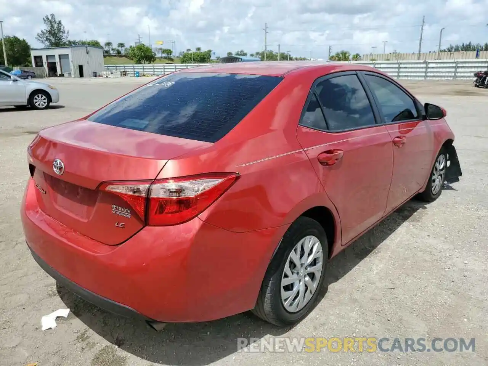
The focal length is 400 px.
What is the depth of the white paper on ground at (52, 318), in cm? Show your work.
Edges: (41, 324), (69, 312)
Physical span ≈ 21.2 cm
Apparent span = √((69 - 41)² + (324 - 312)²) = 30 px
Depth = focal length × physical span / apparent span = 400 × 21.2 / 30 = 282.7 cm
